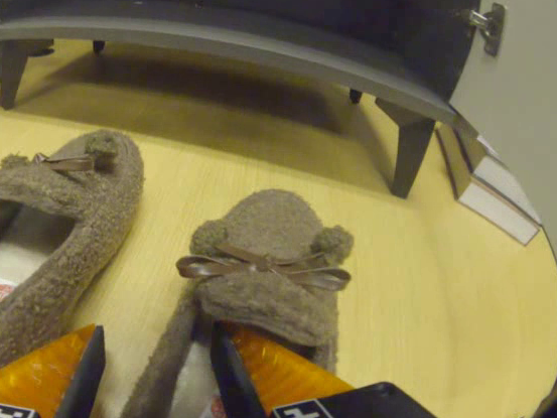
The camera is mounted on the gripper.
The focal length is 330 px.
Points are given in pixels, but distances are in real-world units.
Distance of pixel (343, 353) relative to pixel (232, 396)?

13.8 centimetres.

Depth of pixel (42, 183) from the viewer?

13.7 centimetres.

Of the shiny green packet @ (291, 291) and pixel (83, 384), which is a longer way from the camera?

No shiny green packet visible.

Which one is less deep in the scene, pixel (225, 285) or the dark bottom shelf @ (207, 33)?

Pixel (225, 285).

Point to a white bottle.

No white bottle in this image.

